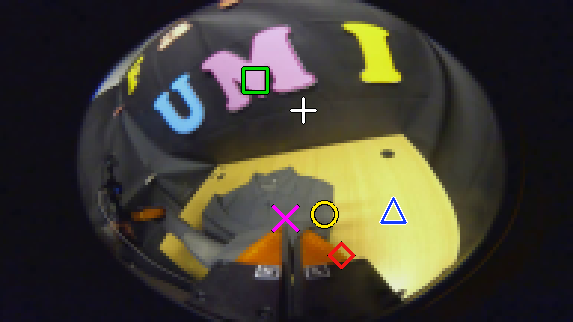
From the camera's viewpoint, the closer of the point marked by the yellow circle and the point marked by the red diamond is the point marked by the red diamond.
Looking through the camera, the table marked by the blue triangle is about 11 in away.
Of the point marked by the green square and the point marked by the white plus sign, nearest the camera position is the point marked by the green square.
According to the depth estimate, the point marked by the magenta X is 16 in from the camera.
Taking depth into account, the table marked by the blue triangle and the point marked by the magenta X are 13 in apart.
